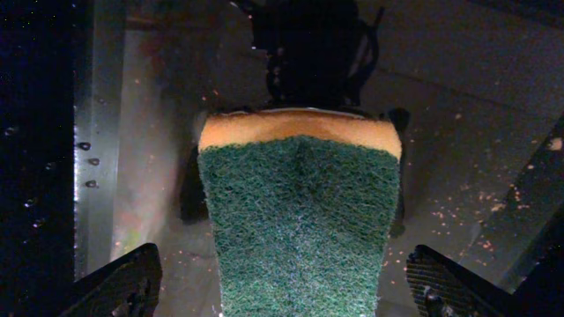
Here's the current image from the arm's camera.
### Let me know the depth of the spot at pixel (19, 227). Report lengths in inches. Just the number.
3.5

### Depth reading at the spot at pixel (362, 173), in inches? Just the number.
2.8

### If you measured straight from the spot at pixel (252, 69) to the spot at pixel (218, 190) with a ruler, what would you get, in inches? Just the number.
1.6

### From the camera's point of view, is the spot at pixel (510, 122) or the spot at pixel (218, 190) farther away?
spot at pixel (510, 122)

